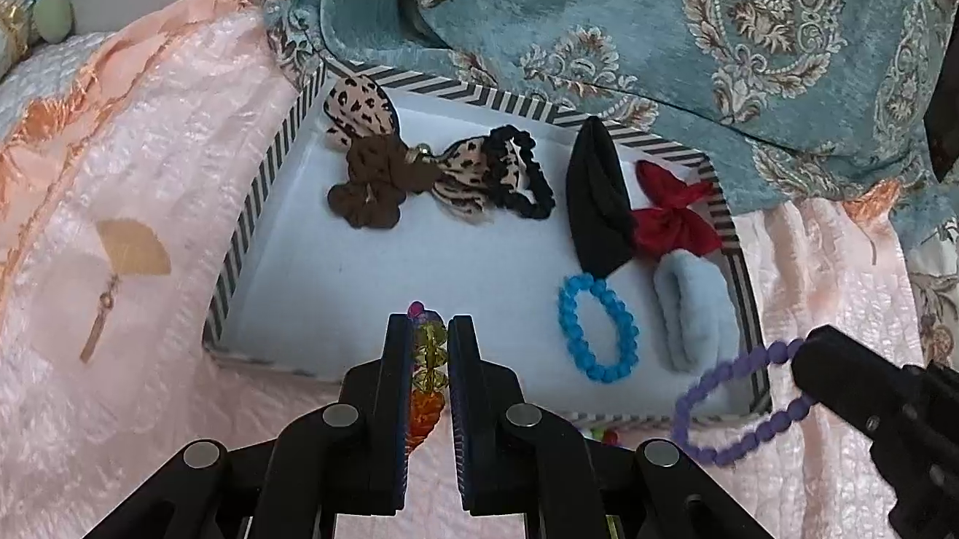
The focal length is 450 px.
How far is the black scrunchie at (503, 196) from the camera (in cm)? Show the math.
True size ≈ 6.3 cm
Opposite edges: (497, 128), (528, 218)
Size in the image = sqrt((528 - 497)^2 + (218 - 128)^2) = 95 px
Depth = focal length * true size / size in the image = 450 * 6.3 / 95 = 29.8 cm
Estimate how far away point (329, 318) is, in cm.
23.9
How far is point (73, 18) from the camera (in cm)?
43.5
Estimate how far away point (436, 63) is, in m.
0.371
